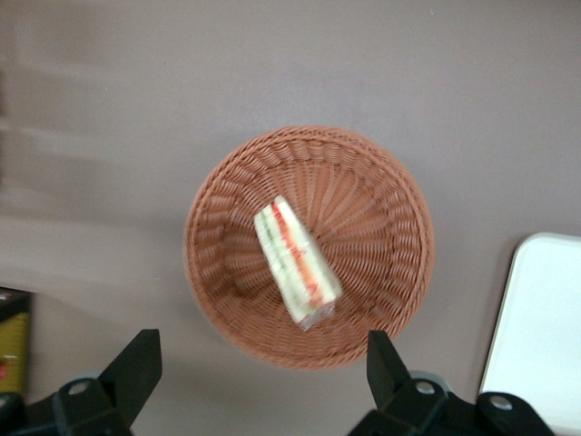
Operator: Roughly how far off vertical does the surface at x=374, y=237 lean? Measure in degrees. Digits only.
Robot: 88
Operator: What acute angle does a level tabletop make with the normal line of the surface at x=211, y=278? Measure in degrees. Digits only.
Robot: 30
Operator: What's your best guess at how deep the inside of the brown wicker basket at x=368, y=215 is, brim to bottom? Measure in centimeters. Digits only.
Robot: 4
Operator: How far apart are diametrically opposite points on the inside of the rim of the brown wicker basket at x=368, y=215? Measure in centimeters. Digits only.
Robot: 28
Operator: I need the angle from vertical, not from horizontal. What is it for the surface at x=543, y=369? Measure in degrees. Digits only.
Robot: 90
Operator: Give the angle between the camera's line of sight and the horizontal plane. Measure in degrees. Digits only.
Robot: 82
